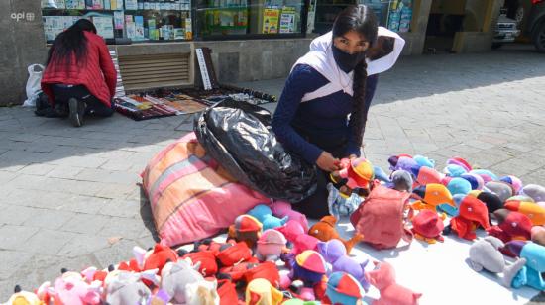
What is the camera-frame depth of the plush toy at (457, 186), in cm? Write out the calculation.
Opposite edges: (446, 186), (471, 186)
True size parallel to the image plane ~ 16.7 cm
Size in the image = 471 - 446 = 25 px
Focal length ~ 450 px
Depth = focal length * true size / size in the image = 450 * 16.7 / 25 = 300.6 cm
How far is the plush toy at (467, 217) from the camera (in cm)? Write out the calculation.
Opposite edges: (481, 200), (461, 238)
True size parallel to the image plane ~ 25.3 cm
Size in the image = sqrt((481 - 461)**2 + (238 - 200)**2) = 43 px
Depth = focal length * true size / size in the image = 450 * 25.3 / 43 = 264.8 cm
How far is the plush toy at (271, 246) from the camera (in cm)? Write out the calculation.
Opposite edges: (271, 228), (271, 261)
True size parallel to the image plane ~ 16.4 cm
Size in the image = 261 - 228 = 33 px
Depth = focal length * true size / size in the image = 450 * 16.4 / 33 = 223.6 cm
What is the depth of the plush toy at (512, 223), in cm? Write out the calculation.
Opposite edges: (486, 229), (531, 229)
True size parallel to the image plane ~ 25.9 cm
Size in the image = 531 - 486 = 45 px
Depth = focal length * true size / size in the image = 450 * 25.9 / 45 = 259.0 cm
